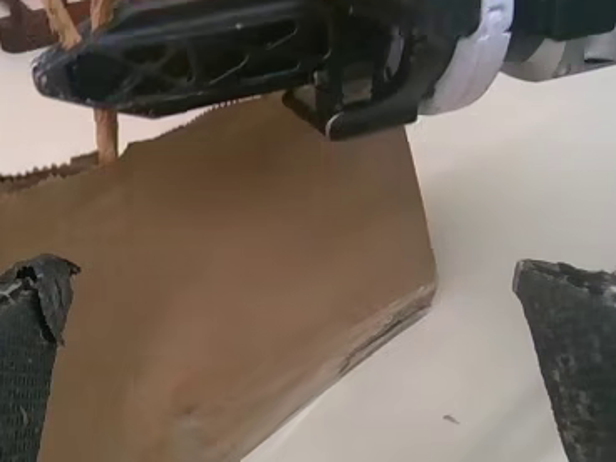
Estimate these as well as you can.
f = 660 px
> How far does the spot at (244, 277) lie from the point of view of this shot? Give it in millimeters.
221 mm
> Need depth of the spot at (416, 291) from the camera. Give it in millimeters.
290 mm
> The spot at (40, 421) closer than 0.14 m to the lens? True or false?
true
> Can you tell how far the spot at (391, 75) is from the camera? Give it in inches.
7.2 in
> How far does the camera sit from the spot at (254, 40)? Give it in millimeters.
165 mm
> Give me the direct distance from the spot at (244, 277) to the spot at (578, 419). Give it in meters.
0.143 m
